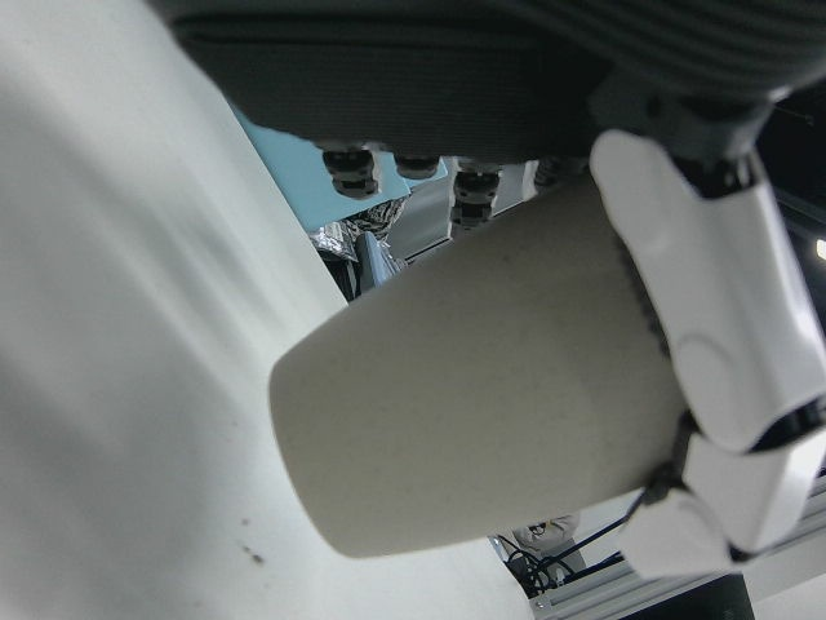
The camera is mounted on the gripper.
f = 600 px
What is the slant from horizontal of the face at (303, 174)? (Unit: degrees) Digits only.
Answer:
87
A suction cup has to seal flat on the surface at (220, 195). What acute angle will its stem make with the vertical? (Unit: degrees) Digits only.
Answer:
0
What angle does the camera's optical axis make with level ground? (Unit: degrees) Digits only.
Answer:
6
